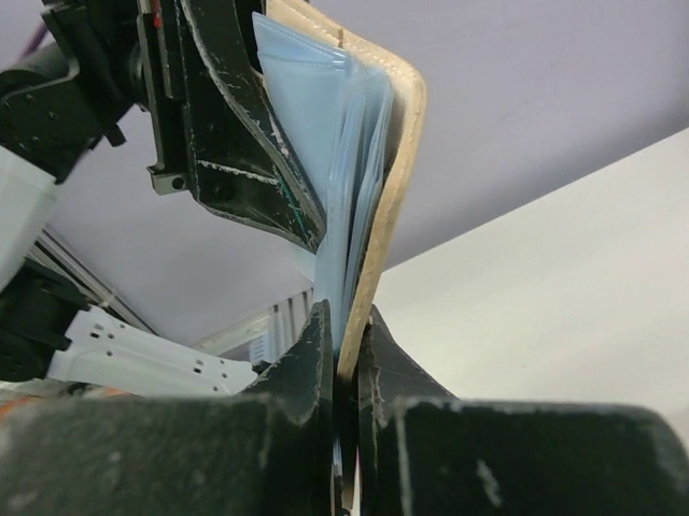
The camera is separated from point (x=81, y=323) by 450 millimetres.
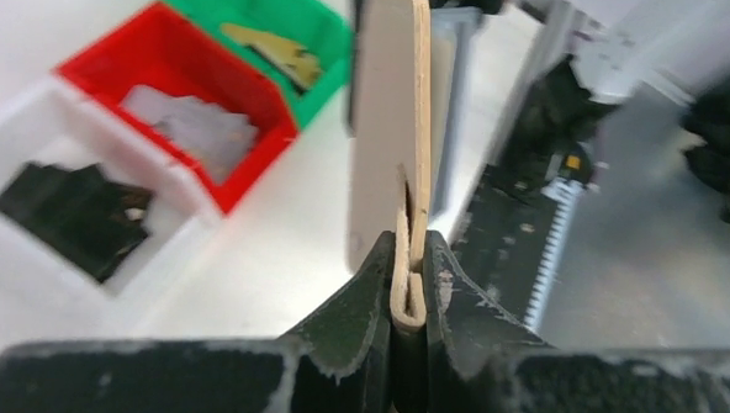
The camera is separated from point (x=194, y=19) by 537 millimetres.
